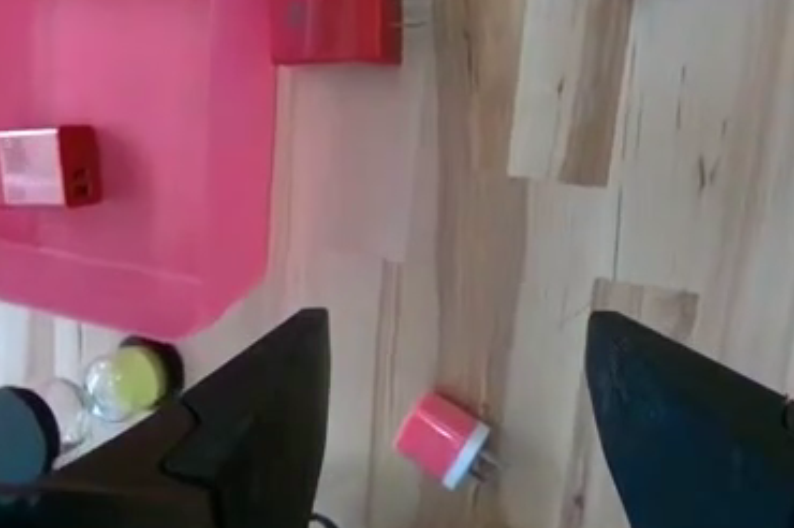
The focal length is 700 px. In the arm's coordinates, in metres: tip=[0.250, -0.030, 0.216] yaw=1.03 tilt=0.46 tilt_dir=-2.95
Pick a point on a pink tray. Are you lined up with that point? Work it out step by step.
Pink tray: at (7, 22)
Spot straight below the gripper: (564, 267)
Error right in the image ~ -0.317 m
Error up in the image ~ 0.140 m
Image right, in the arm's axes = (cos(yaw), sin(yaw)) = (cos(1.03), sin(1.03)) = (0.515, 0.857)
Image up, in the arm's axes = (-sin(yaw), cos(yaw)) = (-0.857, 0.515)
Move = error right * image right + error up * image up = -0.317 * (0.515, 0.857) + 0.140 * (-0.857, 0.515) = (-0.283, -0.200) m
New position = tip + move = (0.250, -0.030) + (-0.283, -0.200) = (-0.033, -0.230) m
Length of the move = sqrt((-0.283)**2 + (-0.200)**2) = 0.347 m
Lined up (within 0.02 m)? 0.347 >= 0.02, so no
